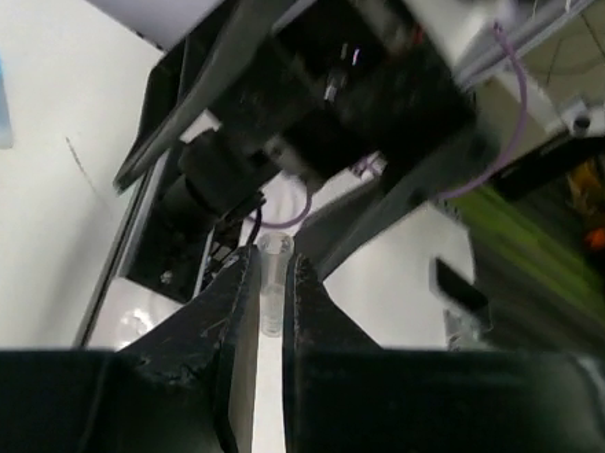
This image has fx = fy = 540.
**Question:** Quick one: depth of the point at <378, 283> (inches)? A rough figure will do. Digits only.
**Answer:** 31

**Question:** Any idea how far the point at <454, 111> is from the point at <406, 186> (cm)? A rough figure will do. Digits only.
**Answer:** 4

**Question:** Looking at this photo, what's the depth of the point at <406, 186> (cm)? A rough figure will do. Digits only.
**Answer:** 23

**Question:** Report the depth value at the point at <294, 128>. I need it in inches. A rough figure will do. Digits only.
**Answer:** 10

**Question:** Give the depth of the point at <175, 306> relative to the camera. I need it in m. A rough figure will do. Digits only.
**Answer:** 0.54

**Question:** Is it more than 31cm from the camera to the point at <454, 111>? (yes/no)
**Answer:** No

